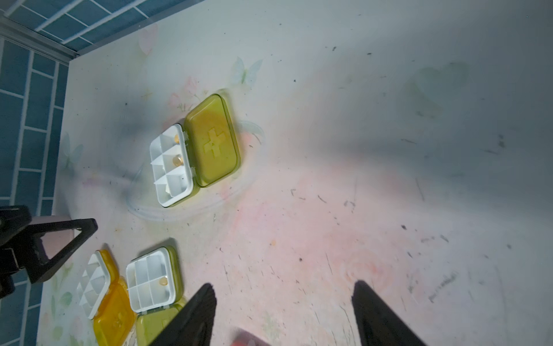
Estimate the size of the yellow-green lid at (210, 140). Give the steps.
Physical size ~ 9.7 cm
Edge pixels: (201, 103), (220, 178)
Size in the image = sqrt((220 - 201)**2 + (178 - 103)**2) = 77 px
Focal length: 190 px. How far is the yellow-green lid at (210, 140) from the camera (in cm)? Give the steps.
Depth = focal length * physical size / size in the image = 190 * 9.7 / 77 = 23.9 cm
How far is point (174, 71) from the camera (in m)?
0.301
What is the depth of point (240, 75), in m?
0.245
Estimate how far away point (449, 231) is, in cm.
14.7
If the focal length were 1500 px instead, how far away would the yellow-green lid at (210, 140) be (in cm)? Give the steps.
Depth = focal length * physical size / size in the image = 1500 * 9.7 / 77 = 189.0 cm
